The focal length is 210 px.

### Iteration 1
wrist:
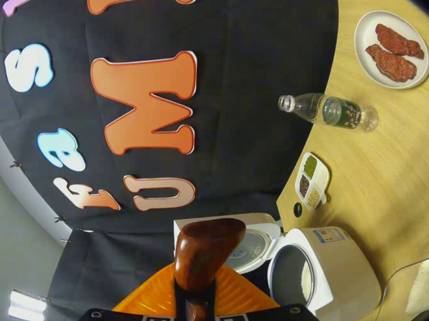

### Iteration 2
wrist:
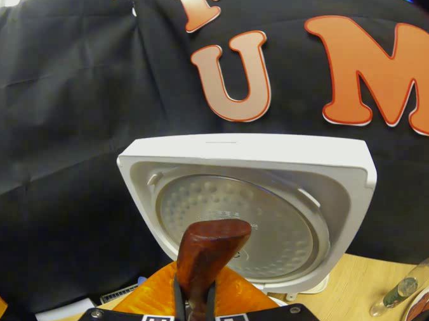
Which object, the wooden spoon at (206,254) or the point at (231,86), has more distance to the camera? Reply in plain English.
the point at (231,86)
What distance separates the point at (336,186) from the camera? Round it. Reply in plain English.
0.10 meters or so.
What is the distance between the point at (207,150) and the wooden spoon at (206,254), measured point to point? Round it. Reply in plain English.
Estimated: 0.09 meters.
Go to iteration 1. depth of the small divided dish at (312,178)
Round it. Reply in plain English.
Roughly 0.59 meters.
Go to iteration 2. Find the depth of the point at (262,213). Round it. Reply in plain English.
Approximately 0.15 meters.
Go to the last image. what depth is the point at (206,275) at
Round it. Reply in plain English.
0.09 meters.
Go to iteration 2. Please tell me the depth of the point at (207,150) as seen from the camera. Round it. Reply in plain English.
Estimated at 0.15 meters.
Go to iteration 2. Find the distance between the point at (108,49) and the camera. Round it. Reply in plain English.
It's roughly 0.62 meters from the lens.
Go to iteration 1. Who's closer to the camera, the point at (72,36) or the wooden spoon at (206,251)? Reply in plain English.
The wooden spoon at (206,251), it seems.
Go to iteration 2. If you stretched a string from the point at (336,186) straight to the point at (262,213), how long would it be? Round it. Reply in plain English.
The distance is about 0.06 meters.
